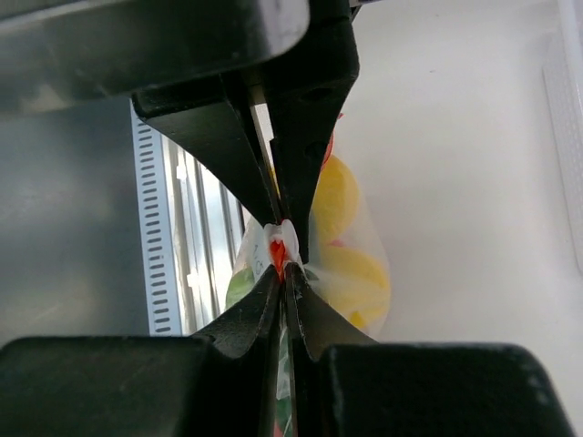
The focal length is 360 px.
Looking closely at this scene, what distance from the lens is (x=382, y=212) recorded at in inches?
16.93

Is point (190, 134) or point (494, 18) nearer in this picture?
point (190, 134)

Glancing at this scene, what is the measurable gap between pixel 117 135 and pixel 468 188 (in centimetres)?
46.3

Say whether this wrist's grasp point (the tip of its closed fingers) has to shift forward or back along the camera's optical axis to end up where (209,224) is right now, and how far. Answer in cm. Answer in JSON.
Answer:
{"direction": "forward", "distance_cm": 30.1}

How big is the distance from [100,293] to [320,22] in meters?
0.46

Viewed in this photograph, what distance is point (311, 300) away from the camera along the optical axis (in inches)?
3.97

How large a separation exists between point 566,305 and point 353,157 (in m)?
0.29

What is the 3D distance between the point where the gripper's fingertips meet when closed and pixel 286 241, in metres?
0.02

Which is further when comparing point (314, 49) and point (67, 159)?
point (67, 159)

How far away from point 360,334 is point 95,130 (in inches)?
20.86

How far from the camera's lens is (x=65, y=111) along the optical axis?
507mm

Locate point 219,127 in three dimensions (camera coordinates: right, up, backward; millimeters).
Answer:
(-19, 25, -97)

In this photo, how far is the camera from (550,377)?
37.5 cm

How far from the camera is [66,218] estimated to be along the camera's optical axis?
1.548ft

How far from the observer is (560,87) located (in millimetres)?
394

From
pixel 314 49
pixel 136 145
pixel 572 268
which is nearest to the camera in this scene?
pixel 314 49

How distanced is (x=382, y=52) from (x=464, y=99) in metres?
0.12

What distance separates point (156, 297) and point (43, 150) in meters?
0.27

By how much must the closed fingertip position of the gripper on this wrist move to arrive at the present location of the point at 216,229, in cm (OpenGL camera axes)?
(-9.0, 1.0, -29.9)

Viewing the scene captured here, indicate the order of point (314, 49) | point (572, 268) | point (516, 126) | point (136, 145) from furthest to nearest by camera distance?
point (136, 145) > point (516, 126) > point (572, 268) > point (314, 49)

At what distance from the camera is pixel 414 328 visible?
1.309 feet

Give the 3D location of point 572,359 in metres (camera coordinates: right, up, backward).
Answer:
(0.299, -0.147, -0.376)

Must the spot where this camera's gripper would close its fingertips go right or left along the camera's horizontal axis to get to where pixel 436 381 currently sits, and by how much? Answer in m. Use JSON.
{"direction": "right", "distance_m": 0.017}

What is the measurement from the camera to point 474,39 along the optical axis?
46.4cm

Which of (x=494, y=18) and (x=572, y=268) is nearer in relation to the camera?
(x=572, y=268)

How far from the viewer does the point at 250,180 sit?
12.6cm

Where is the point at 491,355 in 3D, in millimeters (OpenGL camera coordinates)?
(19, -13, -33)
